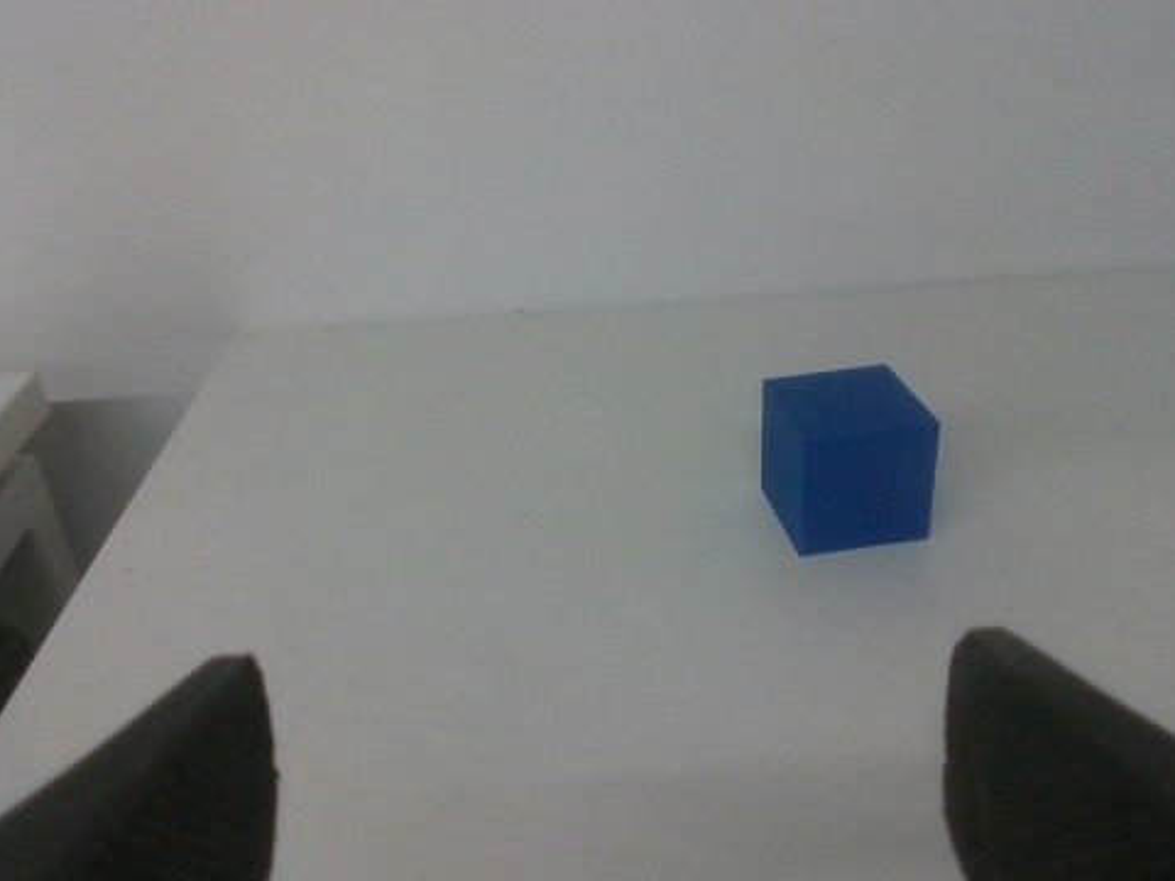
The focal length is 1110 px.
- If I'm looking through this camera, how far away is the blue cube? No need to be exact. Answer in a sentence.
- The camera is separated from the blue cube by 39 cm.
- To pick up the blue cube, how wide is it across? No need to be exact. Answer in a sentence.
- Measured across, the blue cube comes to 7 cm.
